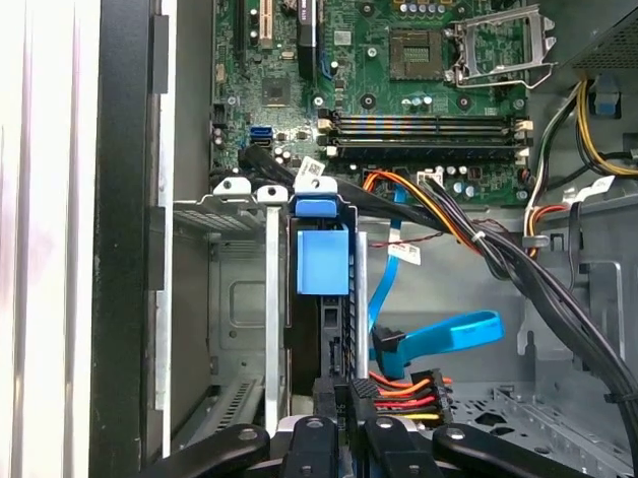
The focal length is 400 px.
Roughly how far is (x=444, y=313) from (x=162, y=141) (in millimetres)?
252

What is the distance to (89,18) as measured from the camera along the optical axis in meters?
0.333

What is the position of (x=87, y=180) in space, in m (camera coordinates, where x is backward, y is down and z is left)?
(-0.324, -0.048, 0.187)

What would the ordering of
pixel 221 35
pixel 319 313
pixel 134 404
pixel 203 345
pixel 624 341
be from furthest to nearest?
1. pixel 221 35
2. pixel 203 345
3. pixel 624 341
4. pixel 319 313
5. pixel 134 404

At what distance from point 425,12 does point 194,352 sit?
0.308m

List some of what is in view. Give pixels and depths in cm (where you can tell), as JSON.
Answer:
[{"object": "disk", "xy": [323, 260], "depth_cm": 16.3}, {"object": "blue flat cable", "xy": [441, 334]}]

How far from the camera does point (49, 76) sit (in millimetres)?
329

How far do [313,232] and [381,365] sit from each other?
7.8 cm

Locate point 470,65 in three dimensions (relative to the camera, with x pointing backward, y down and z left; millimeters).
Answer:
(-311, -134, -117)

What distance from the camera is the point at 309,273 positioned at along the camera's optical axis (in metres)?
0.163

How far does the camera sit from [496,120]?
0.307 m

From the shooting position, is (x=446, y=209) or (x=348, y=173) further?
(x=348, y=173)

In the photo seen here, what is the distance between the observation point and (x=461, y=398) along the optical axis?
0.308m

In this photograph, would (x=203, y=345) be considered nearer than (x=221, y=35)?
Yes

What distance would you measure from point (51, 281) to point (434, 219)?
0.977ft

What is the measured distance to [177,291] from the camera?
23.2 cm

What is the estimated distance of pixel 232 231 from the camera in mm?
309

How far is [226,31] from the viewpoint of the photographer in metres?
0.313
